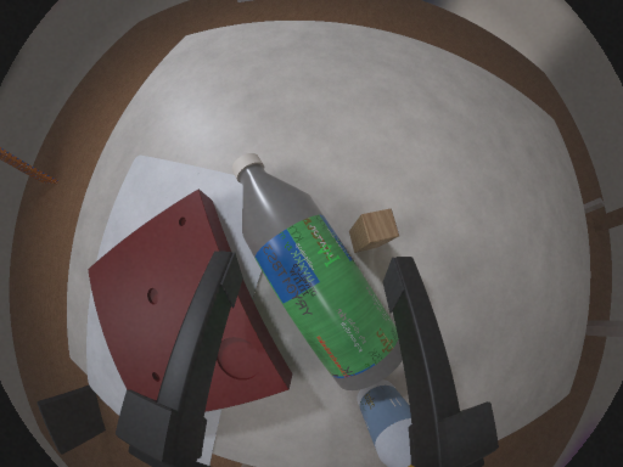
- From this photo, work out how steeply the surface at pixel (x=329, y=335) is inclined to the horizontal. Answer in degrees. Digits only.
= 24
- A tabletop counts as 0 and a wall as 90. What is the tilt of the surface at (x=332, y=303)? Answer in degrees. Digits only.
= 0
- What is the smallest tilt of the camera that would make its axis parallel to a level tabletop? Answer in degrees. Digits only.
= 78
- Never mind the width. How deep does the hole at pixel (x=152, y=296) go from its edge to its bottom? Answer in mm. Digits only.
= 5
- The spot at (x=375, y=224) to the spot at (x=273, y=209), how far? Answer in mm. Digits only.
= 78
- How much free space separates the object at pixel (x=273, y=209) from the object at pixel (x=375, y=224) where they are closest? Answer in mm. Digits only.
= 13
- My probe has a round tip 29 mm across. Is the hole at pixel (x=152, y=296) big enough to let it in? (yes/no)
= no
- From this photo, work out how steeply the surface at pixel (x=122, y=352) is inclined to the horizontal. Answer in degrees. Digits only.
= 0
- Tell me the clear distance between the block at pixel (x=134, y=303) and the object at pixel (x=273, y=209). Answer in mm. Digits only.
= 26
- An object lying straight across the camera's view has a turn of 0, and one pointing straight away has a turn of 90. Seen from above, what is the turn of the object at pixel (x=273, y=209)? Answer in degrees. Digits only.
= 58
